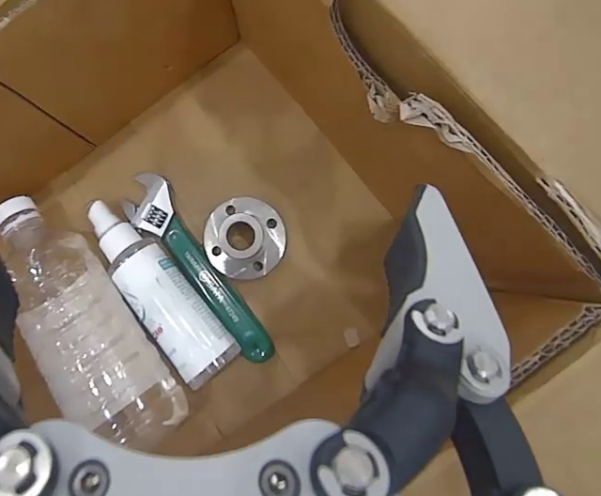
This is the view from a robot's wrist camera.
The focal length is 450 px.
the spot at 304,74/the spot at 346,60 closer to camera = The spot at 346,60.
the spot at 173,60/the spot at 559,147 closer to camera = The spot at 559,147.
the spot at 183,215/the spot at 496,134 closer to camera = The spot at 496,134.
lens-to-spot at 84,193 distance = 318 millimeters.
